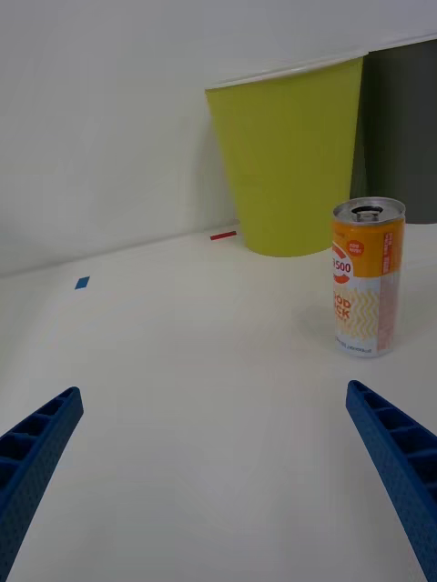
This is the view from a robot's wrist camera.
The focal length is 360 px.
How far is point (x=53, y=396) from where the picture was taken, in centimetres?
35.8
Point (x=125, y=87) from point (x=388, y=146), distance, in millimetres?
390
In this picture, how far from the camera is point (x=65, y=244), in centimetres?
64.3
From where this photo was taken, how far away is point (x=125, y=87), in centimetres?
53.2
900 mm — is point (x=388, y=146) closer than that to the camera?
yes
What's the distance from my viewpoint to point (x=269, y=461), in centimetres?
24.6
